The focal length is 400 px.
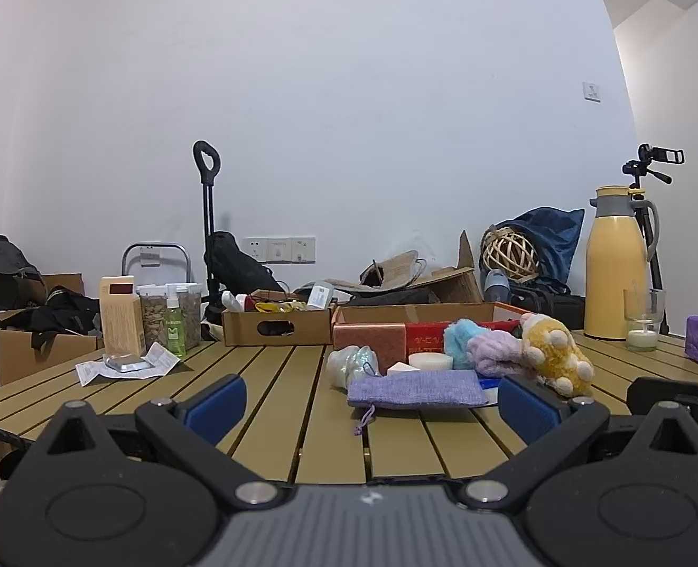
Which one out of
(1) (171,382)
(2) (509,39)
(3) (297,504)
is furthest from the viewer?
(2) (509,39)

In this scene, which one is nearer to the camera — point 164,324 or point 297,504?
point 297,504

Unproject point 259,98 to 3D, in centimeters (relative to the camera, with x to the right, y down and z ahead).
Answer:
(-33.6, -67.6, 131.4)

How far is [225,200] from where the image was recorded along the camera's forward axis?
133.3cm

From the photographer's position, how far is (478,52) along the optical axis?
129.7 cm

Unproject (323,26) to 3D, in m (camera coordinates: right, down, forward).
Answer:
(-0.113, -0.993, 1.297)

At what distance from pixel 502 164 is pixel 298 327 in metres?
1.012

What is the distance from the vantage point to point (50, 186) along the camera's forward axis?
4.295 feet

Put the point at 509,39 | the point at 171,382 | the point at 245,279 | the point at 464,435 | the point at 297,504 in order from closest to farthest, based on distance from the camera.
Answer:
the point at 297,504 < the point at 464,435 < the point at 171,382 < the point at 245,279 < the point at 509,39

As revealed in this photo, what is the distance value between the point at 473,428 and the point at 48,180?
1.821 m

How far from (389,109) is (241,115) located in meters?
0.541

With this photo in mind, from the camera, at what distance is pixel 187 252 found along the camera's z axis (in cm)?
133.6

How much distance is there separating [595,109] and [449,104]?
2.178 feet

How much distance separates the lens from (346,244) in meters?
1.337

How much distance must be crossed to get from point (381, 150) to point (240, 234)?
1.878 feet

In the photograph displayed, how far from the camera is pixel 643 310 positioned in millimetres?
532

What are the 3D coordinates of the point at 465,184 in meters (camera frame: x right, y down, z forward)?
(0.410, -0.352, 1.322)

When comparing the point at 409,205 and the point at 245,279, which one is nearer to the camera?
the point at 245,279

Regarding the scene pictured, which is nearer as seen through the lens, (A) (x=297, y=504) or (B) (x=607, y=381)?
(A) (x=297, y=504)

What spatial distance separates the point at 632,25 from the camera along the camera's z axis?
201.1 centimetres

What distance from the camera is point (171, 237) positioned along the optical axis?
133.4 cm

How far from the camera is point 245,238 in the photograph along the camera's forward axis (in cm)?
133.9

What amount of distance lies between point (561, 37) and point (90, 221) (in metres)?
2.114
